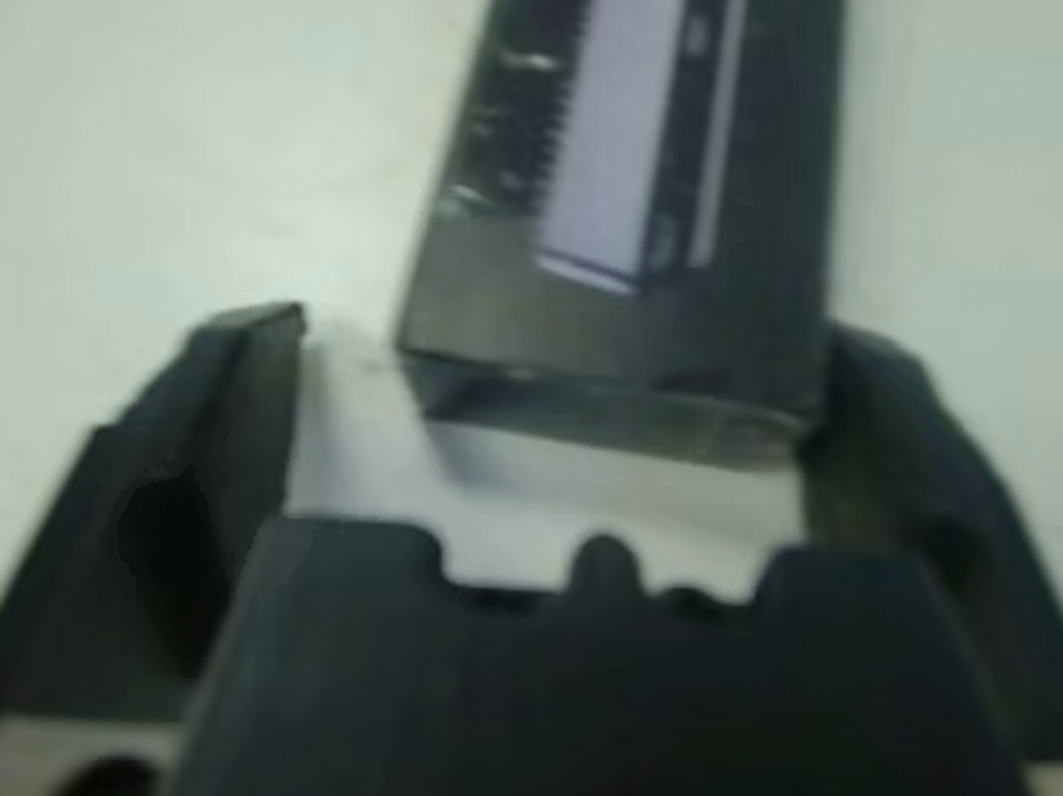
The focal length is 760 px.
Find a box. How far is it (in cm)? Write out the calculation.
Position in the image: (617, 288)
Endpoints: (466, 95), (832, 147)
Size in pixels = sqrt((832 - 466)^2 + (147 - 95)^2) = 370 px
True size: about 5.2 cm
Depth = focal length * true size / size in pixels = 760 * 5.2 / 370 = 10.7 cm
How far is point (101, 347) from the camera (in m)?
0.117
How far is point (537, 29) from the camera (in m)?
0.114
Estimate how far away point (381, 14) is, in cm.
14.2
